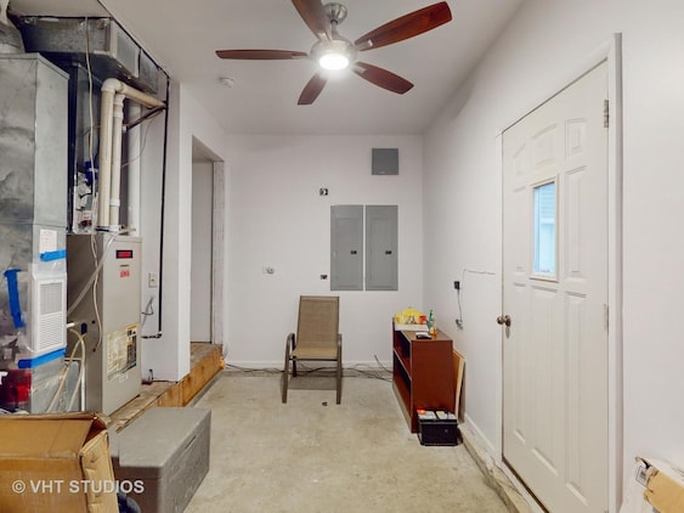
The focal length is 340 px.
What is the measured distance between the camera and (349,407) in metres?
3.10

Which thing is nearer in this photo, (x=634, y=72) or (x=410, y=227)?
(x=634, y=72)

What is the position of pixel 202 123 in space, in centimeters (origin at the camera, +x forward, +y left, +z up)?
(340, 136, 131)

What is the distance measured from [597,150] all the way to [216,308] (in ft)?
12.7

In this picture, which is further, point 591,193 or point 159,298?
point 159,298

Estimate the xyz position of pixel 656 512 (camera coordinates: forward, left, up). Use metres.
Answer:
(0.94, -0.93, -0.75)

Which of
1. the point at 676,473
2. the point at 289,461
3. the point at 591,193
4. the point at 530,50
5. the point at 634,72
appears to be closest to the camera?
the point at 676,473

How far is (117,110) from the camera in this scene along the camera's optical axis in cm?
240

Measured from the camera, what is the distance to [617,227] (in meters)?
1.17

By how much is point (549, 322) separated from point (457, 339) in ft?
4.32

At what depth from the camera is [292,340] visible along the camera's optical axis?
366 cm

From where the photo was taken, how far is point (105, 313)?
225cm

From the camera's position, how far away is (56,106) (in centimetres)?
197

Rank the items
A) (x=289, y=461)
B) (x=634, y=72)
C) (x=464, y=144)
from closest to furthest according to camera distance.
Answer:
(x=634, y=72) < (x=289, y=461) < (x=464, y=144)

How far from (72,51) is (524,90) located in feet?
8.73

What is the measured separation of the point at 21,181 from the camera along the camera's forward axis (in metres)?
1.85

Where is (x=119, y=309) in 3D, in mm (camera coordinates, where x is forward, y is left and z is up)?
(2387, 1507, -360)

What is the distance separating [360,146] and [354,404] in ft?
9.49

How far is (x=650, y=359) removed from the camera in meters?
1.05

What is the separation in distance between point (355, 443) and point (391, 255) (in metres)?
2.19

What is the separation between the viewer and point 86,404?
7.33 feet

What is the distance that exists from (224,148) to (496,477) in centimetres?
408

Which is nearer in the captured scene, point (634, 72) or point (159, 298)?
point (634, 72)
